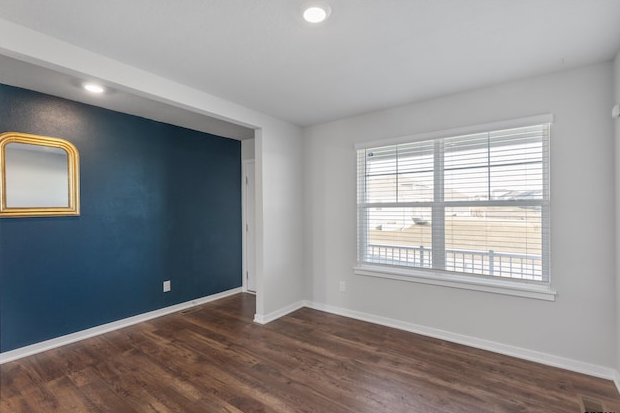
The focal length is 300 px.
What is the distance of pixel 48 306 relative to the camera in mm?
2963

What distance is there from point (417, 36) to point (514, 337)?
265 centimetres

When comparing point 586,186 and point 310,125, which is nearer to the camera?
point 586,186

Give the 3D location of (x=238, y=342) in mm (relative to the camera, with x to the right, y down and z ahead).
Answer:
(-724, 1377, 3070)

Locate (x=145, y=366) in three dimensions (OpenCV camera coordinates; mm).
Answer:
(-1413, 1375, 2599)

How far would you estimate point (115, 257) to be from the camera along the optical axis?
11.5 feet

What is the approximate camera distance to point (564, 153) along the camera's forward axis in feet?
8.35

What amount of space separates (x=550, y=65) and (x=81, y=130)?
4.43 metres

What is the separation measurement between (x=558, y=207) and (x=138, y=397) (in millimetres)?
3603

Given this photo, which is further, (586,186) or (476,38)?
(586,186)

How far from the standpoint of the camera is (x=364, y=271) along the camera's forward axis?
367cm

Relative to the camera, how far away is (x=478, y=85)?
112 inches

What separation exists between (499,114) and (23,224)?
4.55 m

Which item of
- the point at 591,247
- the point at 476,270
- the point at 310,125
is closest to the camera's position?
the point at 591,247

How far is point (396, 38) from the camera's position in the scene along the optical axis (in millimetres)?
2044

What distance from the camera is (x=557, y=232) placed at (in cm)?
257

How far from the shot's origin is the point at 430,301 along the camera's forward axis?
3.19 meters

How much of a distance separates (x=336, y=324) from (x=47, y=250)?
3.09 meters

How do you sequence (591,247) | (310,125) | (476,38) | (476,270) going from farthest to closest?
1. (310,125)
2. (476,270)
3. (591,247)
4. (476,38)

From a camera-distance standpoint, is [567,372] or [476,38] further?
[567,372]

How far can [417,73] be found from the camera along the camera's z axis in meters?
2.58

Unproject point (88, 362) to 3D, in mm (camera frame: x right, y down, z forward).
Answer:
(-1955, 1378, 2667)

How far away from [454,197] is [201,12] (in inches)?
105
